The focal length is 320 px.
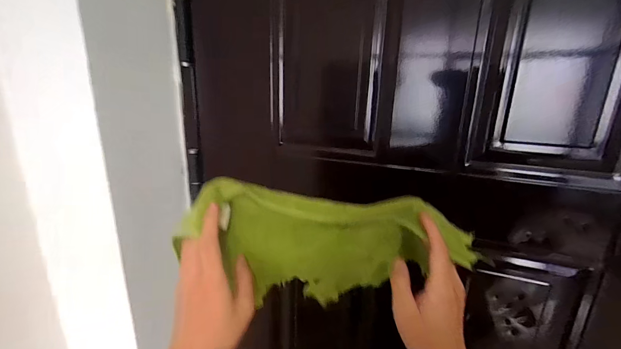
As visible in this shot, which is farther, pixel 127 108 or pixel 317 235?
pixel 127 108

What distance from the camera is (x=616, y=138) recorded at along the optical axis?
424 mm

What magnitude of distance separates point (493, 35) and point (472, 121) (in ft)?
0.38

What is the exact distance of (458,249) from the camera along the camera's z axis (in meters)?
0.34

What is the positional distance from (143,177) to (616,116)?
733 millimetres

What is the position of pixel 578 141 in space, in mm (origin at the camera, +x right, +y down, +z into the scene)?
(365, -44, 447)

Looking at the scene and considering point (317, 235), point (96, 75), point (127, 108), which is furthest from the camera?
point (127, 108)

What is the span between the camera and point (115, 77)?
511 millimetres

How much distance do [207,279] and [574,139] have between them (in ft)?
1.68

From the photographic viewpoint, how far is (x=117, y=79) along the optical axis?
0.52 metres

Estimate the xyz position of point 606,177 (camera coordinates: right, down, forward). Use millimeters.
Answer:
(375, 4, 416)

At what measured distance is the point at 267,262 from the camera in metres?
0.38

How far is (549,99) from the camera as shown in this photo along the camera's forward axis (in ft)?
1.64

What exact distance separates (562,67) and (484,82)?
0.415 feet

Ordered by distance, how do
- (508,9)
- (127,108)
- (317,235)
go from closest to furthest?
(317,235), (508,9), (127,108)

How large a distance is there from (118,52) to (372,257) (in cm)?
51.4

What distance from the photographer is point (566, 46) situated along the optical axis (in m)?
0.47

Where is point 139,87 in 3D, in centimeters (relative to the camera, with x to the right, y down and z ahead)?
(-30.8, -15.6, 55.5)

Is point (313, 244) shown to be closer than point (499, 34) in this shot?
Yes

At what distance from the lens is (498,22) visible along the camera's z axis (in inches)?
17.14

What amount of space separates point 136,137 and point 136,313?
13.27 inches

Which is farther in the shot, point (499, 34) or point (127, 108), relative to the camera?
point (127, 108)

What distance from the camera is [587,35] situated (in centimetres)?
43.6
